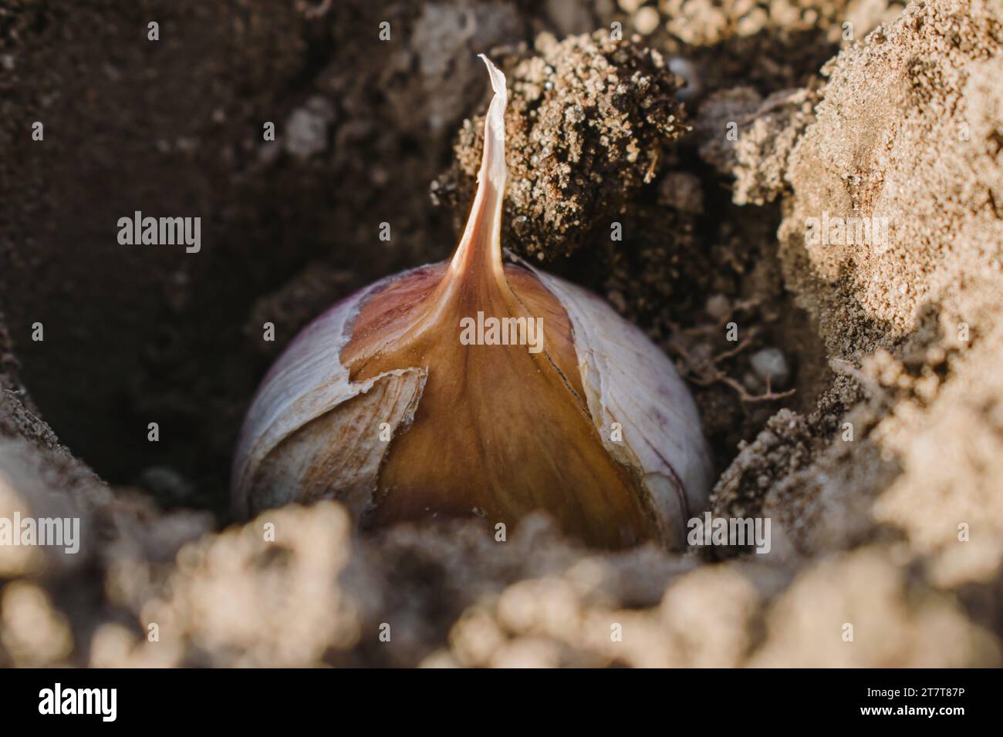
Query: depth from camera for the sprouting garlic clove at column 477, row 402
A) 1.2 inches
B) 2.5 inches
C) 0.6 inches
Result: B
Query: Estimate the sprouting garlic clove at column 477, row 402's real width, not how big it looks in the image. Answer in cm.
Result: 2.3 centimetres
